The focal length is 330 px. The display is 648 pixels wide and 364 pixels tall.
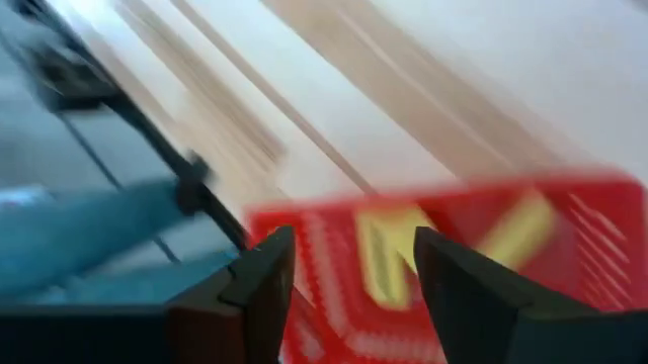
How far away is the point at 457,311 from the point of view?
7.8 centimetres

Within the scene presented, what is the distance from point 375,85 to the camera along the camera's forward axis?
0.572ft

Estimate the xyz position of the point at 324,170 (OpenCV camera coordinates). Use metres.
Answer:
(0.000, -0.008, 0.205)

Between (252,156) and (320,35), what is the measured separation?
3.71 inches

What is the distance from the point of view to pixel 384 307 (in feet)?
0.652

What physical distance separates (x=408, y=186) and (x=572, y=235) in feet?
0.249

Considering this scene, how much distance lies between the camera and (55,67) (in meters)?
0.272

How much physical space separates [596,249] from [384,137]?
4.25 inches

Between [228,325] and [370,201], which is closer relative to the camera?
[228,325]

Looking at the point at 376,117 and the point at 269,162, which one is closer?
the point at 376,117

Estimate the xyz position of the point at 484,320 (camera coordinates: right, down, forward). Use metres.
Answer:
(0.033, 0.028, 0.067)

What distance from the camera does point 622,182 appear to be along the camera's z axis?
5.16 inches

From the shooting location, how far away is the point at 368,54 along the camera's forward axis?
0.565ft

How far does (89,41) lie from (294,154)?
24.6cm

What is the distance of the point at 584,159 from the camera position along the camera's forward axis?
136 mm

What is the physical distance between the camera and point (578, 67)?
0.423ft

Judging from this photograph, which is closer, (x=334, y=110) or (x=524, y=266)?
(x=524, y=266)
